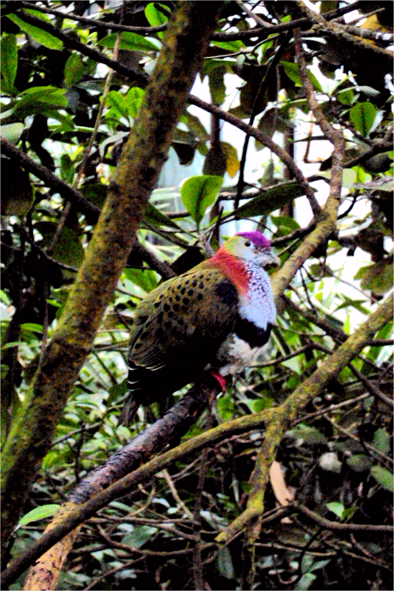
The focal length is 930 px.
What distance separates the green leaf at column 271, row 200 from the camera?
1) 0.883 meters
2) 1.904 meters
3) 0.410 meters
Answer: 1
